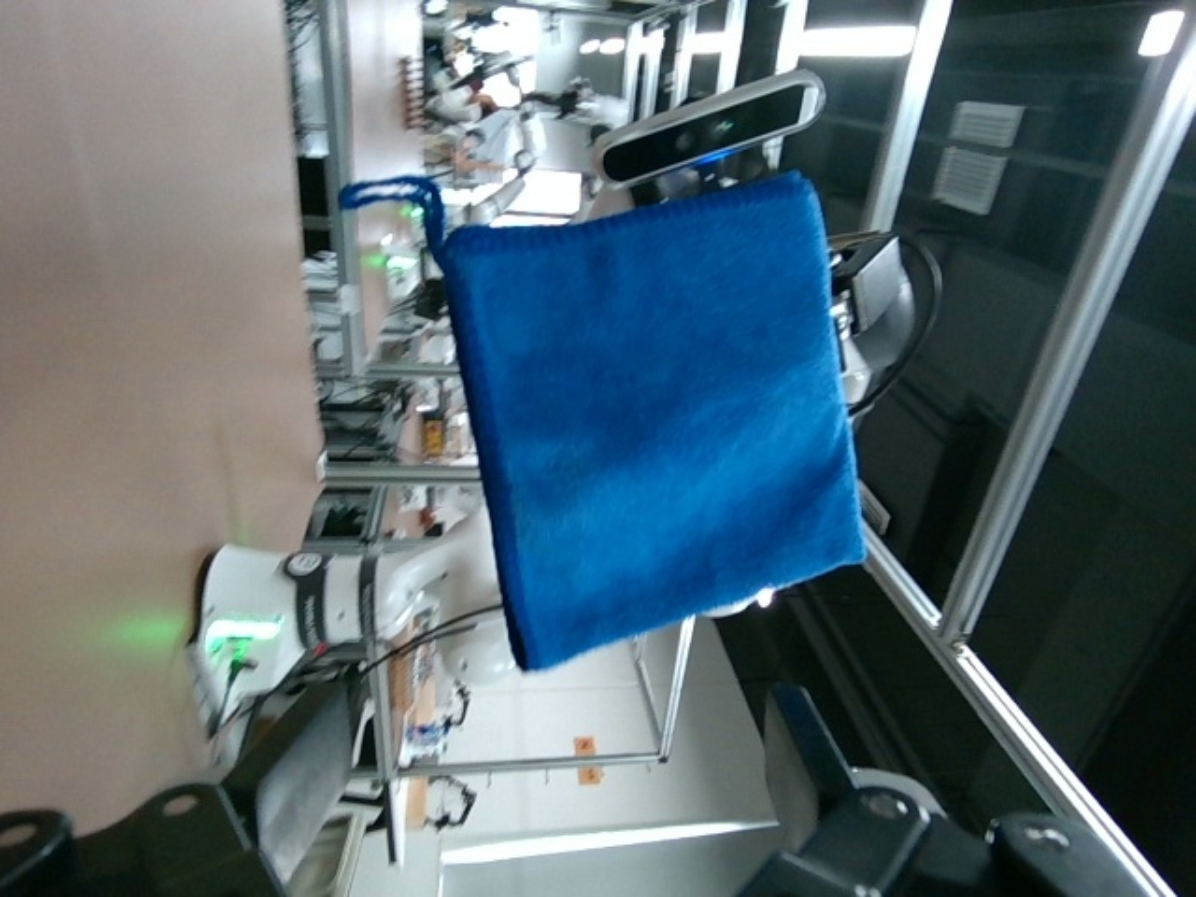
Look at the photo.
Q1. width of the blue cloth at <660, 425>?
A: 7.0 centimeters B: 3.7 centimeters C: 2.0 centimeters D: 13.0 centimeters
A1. D

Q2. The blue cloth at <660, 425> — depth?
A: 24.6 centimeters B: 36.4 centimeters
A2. A

